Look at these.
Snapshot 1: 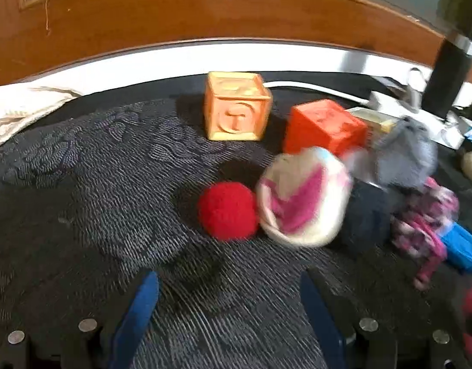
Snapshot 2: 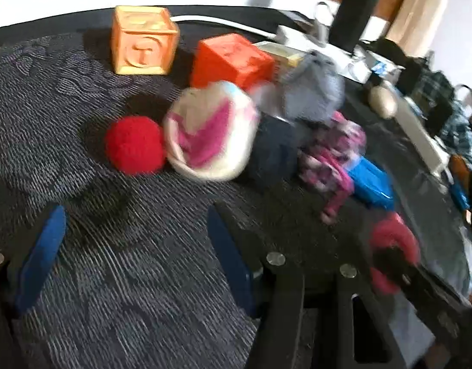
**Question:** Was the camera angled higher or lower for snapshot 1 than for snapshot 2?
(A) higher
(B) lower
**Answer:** (A)

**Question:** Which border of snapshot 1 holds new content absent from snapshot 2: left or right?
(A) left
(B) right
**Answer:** (A)

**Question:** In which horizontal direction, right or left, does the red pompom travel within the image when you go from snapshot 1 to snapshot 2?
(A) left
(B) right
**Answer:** (A)

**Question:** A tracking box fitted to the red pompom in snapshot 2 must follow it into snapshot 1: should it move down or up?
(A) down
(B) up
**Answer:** (A)

